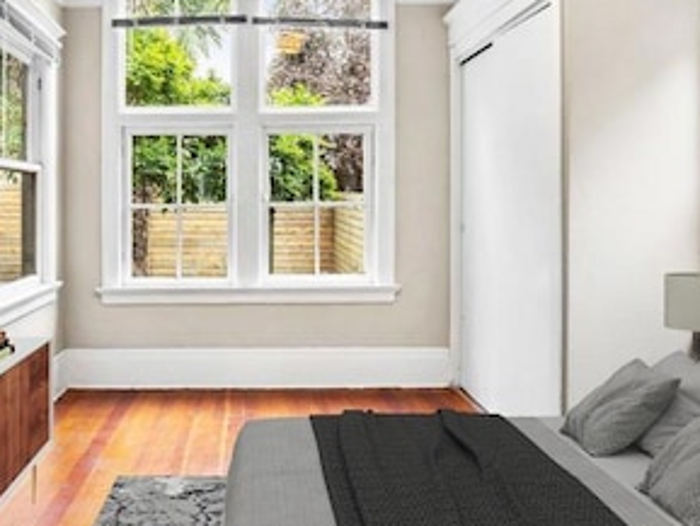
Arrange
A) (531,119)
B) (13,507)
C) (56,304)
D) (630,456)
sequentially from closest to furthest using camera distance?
1. (630,456)
2. (13,507)
3. (531,119)
4. (56,304)

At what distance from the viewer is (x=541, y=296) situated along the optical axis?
423 cm

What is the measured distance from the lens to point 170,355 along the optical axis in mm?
5715

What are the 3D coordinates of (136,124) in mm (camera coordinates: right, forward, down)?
(-1450, 5592, -938)

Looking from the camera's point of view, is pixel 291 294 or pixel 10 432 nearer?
pixel 10 432

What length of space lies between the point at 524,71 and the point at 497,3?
510 millimetres

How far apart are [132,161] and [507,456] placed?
12.6 feet

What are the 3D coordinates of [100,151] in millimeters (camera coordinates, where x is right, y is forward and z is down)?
(-1691, 5560, -753)

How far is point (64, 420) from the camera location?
4.89 meters

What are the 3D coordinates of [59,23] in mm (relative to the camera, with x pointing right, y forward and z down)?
(-1937, 5373, -1598)

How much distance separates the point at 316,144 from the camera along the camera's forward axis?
5.77 meters

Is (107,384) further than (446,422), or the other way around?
(107,384)

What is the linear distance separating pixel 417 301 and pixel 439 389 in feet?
1.95

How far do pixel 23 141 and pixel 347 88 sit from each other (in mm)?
2194

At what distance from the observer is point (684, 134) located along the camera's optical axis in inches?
151

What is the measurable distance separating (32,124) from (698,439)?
405 centimetres

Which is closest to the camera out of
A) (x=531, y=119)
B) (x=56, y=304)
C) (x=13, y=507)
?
(x=13, y=507)

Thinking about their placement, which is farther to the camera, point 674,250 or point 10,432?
point 674,250

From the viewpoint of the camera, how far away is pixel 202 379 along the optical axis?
5752 mm

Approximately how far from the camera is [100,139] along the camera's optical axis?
556cm

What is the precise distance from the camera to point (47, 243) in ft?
17.0

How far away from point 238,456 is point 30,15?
9.87 ft

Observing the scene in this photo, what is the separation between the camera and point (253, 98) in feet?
18.5
